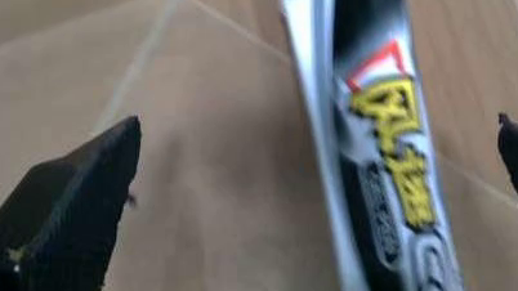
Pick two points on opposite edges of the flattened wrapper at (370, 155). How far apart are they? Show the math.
True span ≈ 3.6 cm
Endpoints: (319, 166), (432, 143)
Span in the image = √((432 - 319)² + (166 - 143)²) = 115 px
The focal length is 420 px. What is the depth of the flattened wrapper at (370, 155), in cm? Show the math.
Depth = focal length × true span / span in the image = 420 × 3.6 / 115 = 13.1 cm
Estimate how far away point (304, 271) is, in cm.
15.4
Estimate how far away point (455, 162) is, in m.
0.162
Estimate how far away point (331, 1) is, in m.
0.145
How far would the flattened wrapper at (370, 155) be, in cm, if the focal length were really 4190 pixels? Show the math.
Depth = focal length × true span / span in the image = 4190 × 3.6 / 115 = 131.2 cm
